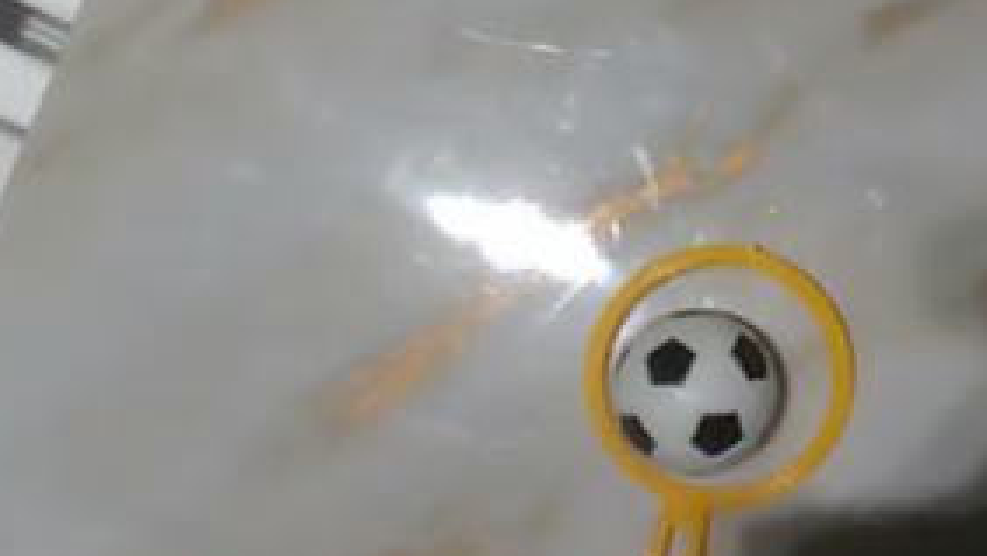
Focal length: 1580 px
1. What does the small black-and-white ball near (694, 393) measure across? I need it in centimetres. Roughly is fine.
4
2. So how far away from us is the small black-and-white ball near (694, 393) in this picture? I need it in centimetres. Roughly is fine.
32
